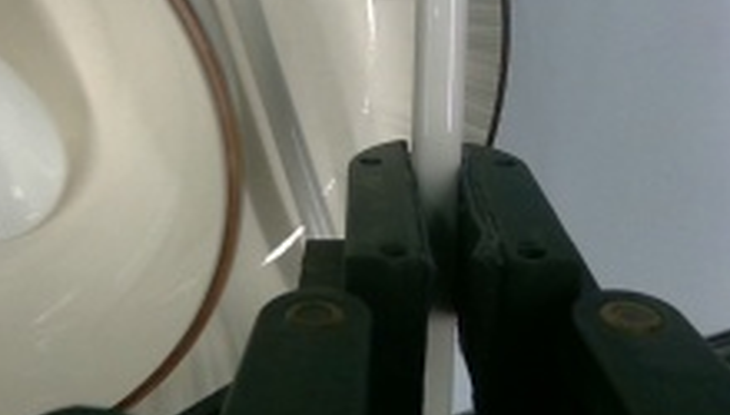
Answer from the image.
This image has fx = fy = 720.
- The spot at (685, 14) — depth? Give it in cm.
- about 18.6 centimetres
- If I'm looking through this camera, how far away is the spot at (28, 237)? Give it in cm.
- about 16.1 centimetres
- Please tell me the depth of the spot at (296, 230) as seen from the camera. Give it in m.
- about 0.182 metres
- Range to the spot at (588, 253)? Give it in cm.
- about 21.1 centimetres
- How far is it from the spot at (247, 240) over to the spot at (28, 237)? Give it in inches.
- about 2.0 inches
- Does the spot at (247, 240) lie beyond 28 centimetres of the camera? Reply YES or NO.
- NO
